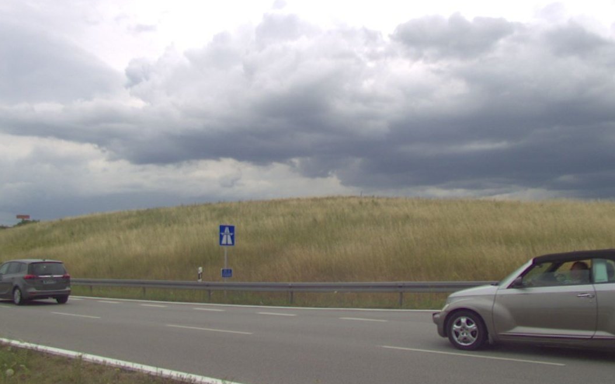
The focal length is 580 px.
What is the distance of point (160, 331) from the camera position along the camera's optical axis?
12363 millimetres

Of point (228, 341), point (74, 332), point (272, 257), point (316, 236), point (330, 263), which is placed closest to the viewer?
point (228, 341)

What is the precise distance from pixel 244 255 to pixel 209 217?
19623 millimetres

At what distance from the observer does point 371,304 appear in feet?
62.2

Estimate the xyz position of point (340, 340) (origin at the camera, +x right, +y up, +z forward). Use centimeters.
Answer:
(59, -264, 1053)

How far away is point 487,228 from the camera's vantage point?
1238 inches

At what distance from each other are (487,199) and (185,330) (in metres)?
36.5

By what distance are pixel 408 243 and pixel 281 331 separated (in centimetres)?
1680

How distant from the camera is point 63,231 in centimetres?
5320

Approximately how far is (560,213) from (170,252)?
2336 cm

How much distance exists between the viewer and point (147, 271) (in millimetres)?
31942

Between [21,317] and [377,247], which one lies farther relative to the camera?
[377,247]

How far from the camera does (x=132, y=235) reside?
48.0 meters

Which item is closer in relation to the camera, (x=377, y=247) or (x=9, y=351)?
(x=9, y=351)

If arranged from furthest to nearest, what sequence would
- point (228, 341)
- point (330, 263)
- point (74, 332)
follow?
point (330, 263) → point (74, 332) → point (228, 341)

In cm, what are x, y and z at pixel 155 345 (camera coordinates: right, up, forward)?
(-259, -254, 961)

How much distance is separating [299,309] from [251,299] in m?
5.81

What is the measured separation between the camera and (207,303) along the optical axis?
21.2 m

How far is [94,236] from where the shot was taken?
50739 mm

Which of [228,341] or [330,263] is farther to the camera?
[330,263]

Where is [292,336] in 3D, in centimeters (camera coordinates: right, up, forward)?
(-30, -273, 1112)

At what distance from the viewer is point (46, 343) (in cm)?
1017

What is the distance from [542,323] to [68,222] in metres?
62.2
